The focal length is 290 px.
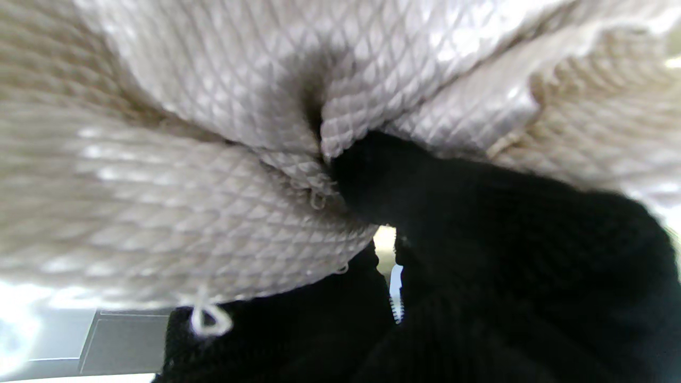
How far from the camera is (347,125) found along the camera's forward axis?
0.073 metres

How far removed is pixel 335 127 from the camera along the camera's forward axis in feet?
0.245

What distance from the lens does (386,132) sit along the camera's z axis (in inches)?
3.00

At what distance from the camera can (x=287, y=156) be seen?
76 millimetres
